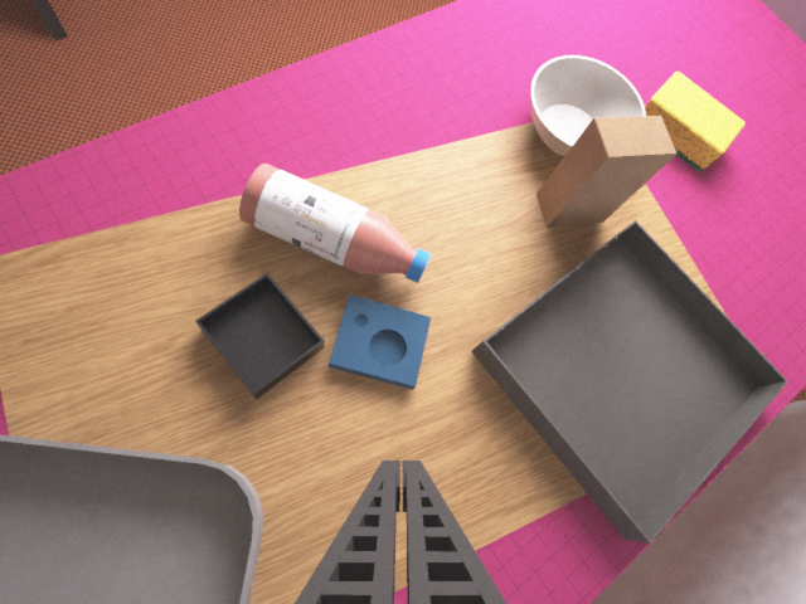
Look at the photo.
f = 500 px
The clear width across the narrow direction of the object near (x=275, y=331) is 6.8 cm.
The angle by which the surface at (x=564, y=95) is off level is 51 degrees.
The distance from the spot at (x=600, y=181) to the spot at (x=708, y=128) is 22.7 cm.
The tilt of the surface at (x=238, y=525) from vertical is 90 degrees.
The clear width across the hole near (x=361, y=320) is 1.2 cm.
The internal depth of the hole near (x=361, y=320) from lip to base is 0.4 cm.
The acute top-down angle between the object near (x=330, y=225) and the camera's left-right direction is 22 degrees.
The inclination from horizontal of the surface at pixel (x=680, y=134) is 90 degrees.
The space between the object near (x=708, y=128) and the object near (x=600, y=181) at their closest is 12.8 cm.
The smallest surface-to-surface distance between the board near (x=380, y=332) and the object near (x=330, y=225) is 2.1 cm.
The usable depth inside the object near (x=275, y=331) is 2.2 cm.
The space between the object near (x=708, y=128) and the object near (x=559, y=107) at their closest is 2.8 cm.
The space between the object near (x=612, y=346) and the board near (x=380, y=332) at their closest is 4.6 cm.
